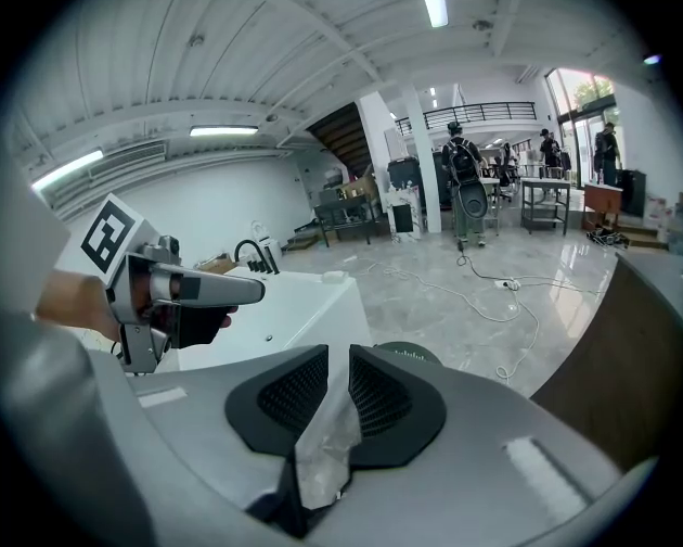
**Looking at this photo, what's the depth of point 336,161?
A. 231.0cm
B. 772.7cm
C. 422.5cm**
C.

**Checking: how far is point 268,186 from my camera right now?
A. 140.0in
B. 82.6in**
A.

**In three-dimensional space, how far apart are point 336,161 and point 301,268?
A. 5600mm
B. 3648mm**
B.

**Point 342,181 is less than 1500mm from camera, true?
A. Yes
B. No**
B.

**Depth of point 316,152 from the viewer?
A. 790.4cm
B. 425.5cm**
B.

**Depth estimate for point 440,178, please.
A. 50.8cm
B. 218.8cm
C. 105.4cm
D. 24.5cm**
B.

